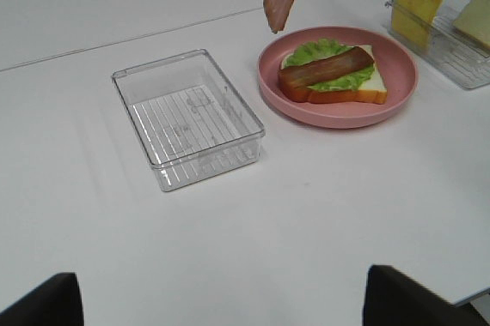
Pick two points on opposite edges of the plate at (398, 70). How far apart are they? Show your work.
Physical size ≈ 20.3 cm
Opposite edges: (259, 77), (417, 77)
Apparent size = 417 - 259 = 158 px
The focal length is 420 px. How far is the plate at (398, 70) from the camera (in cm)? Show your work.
Depth = focal length · physical size / apparent size = 420 · 20.3 / 158 = 54.0 cm
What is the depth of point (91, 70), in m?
0.642
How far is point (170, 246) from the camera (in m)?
0.428
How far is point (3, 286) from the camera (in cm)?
40.6
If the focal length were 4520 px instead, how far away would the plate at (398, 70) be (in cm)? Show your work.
Depth = focal length · physical size / apparent size = 4520 · 20.3 / 158 = 580.7 cm
